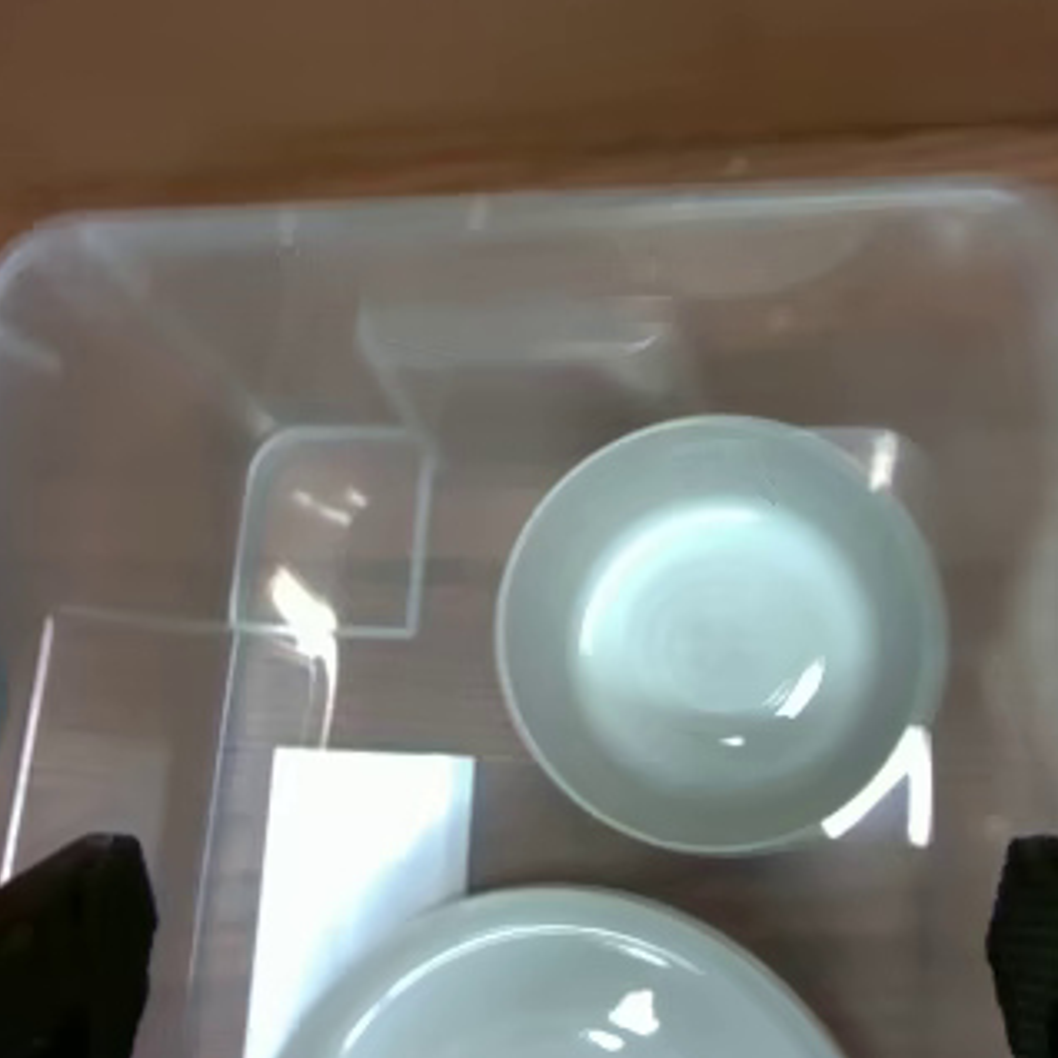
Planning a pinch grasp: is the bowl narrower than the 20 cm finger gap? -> Yes
